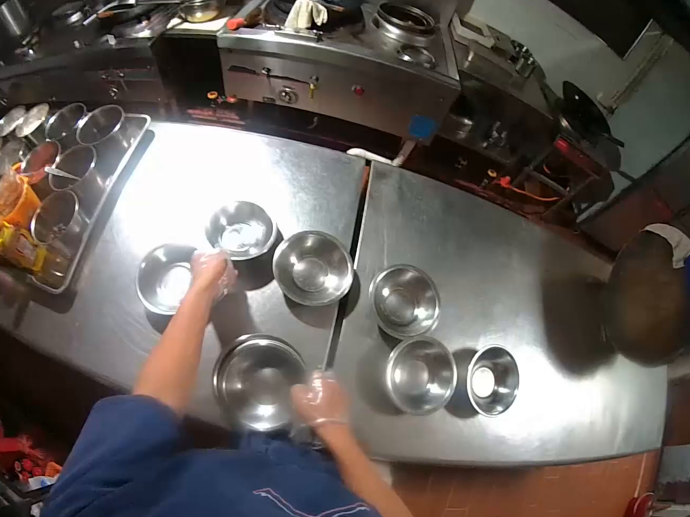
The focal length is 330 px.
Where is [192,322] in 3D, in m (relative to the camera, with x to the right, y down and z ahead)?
(-0.237, 0.098, 0.461)

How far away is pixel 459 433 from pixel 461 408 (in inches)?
2.65

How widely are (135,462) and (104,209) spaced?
0.732 m

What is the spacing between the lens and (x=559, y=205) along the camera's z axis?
2.210 metres

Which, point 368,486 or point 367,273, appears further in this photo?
point 367,273

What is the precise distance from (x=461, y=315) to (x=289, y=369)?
0.462 meters

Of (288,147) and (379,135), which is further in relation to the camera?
(379,135)

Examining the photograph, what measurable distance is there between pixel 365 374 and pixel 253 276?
1.091 ft

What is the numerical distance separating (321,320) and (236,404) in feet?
0.863

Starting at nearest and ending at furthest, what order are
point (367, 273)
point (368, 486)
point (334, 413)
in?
point (368, 486) → point (334, 413) → point (367, 273)

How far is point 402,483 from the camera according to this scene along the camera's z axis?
4.578ft

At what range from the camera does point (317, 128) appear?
1774mm

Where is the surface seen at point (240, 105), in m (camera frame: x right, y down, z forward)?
(-0.615, -0.973, 1.807)

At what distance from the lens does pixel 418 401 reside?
26.31 inches

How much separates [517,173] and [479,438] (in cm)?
207.4

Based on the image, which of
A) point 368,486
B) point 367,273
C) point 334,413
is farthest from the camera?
point 367,273

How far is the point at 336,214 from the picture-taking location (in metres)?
0.841

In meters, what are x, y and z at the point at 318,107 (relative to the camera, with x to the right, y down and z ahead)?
(-0.118, -0.815, 1.615)

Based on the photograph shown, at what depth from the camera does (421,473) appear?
1393mm

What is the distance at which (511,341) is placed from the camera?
2.668 ft

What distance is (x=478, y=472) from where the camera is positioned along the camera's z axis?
1445mm

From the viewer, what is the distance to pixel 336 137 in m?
1.803

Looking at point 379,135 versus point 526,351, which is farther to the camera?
point 379,135
